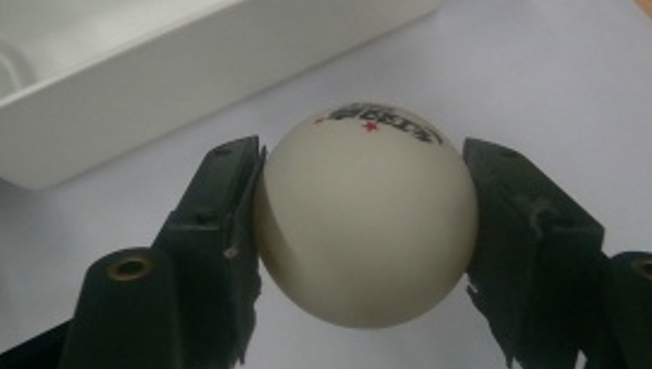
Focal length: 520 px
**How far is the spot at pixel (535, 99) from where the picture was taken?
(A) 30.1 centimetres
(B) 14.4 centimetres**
(A) 30.1 centimetres

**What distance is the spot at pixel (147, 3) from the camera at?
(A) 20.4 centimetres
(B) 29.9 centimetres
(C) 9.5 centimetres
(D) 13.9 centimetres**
(B) 29.9 centimetres

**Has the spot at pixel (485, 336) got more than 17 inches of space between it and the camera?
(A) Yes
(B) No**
(B) No

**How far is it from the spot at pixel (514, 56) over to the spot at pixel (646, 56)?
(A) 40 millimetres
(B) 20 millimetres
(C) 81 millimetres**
(C) 81 millimetres

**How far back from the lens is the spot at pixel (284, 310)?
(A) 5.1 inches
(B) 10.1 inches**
(B) 10.1 inches

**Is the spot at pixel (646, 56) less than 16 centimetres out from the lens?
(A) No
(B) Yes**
(A) No

